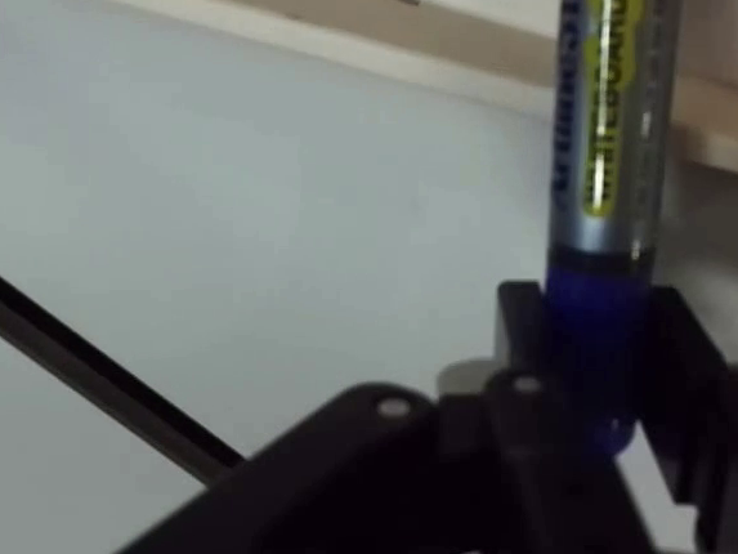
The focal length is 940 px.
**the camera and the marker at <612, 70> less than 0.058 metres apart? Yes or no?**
No

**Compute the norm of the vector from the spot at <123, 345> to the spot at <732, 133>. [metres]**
0.169 metres

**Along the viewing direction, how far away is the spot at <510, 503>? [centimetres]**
10.1 centimetres

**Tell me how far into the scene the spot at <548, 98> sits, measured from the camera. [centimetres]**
16.3 centimetres

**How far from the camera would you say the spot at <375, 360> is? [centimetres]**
24.3 centimetres

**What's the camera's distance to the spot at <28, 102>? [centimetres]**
22.3 centimetres

